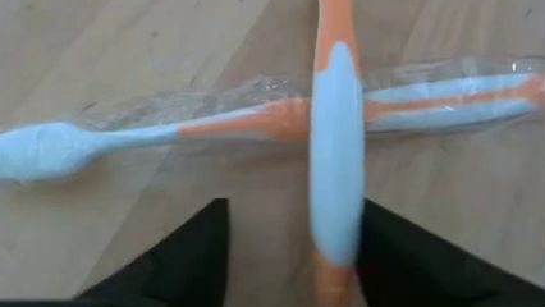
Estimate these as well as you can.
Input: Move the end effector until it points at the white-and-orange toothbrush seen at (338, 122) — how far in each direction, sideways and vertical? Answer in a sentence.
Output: Slide 1.2 cm to the right and 2.4 cm up.
